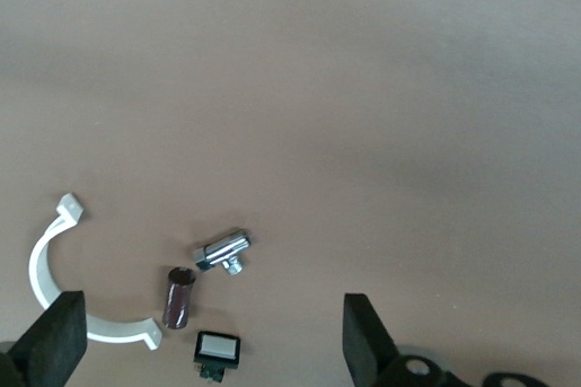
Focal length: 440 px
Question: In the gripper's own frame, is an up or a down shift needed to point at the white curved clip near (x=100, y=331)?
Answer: Down

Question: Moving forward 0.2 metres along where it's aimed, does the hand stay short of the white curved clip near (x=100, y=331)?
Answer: Yes

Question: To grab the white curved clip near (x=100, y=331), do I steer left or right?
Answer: Left

